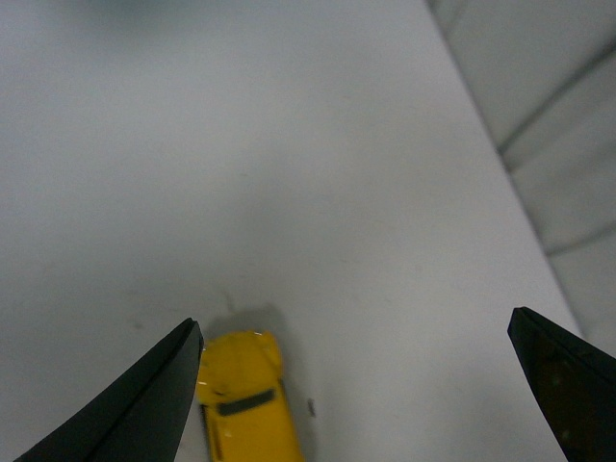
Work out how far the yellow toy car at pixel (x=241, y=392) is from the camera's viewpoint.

19.5 cm.

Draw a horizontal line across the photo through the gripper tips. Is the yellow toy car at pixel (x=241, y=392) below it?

Yes.

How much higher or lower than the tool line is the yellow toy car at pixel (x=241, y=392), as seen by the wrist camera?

Down: 9.7 cm.

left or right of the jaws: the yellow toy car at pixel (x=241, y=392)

Left.

